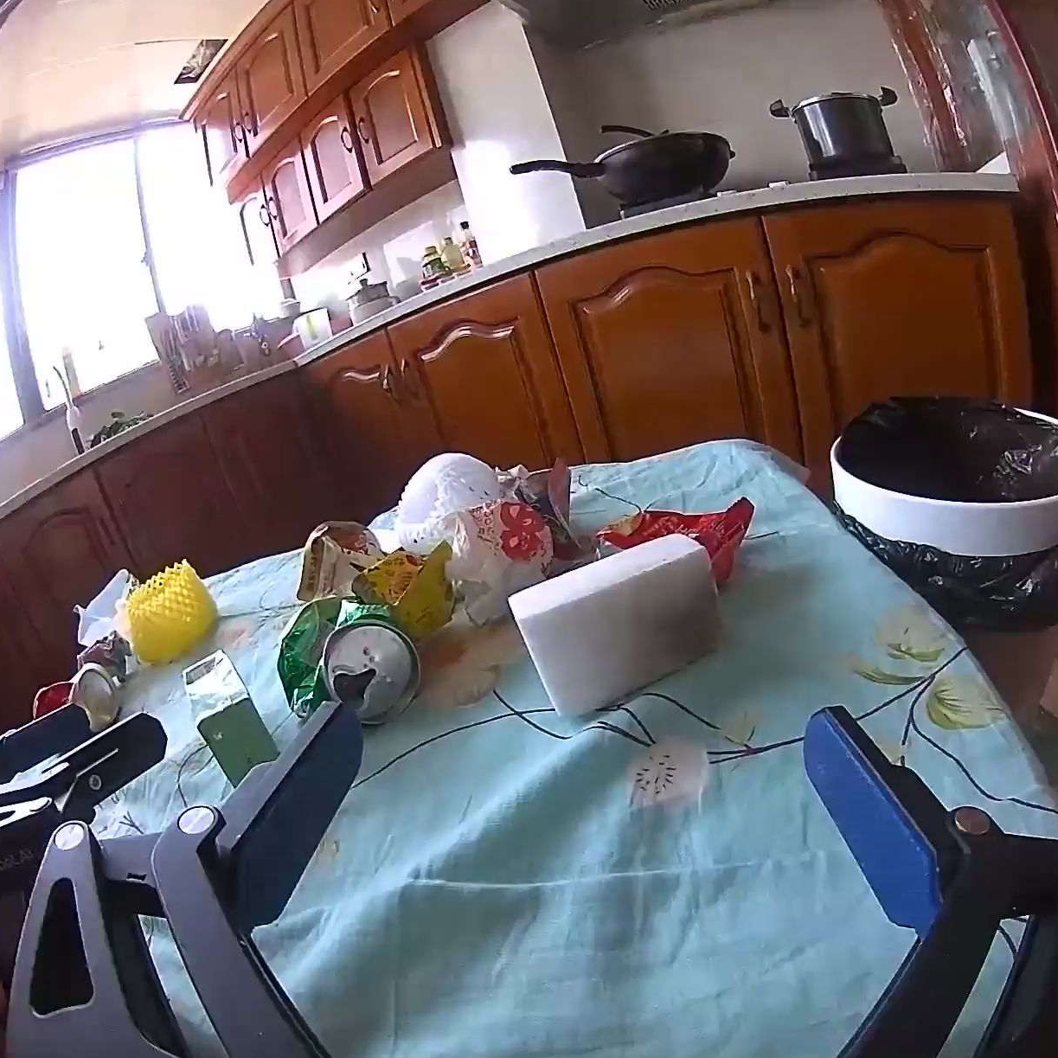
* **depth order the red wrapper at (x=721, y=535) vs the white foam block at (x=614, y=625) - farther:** The red wrapper
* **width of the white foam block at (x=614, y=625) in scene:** 53 millimetres
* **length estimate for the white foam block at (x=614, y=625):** 78 millimetres
